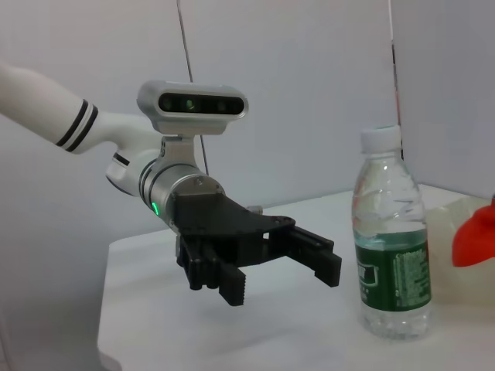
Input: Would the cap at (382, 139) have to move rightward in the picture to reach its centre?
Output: No
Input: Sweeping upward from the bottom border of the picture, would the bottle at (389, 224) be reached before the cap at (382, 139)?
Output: Yes
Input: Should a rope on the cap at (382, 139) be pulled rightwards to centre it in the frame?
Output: No
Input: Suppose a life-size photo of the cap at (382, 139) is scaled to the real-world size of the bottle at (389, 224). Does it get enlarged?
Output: Yes
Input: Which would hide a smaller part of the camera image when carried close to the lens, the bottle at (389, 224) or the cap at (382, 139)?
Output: The cap
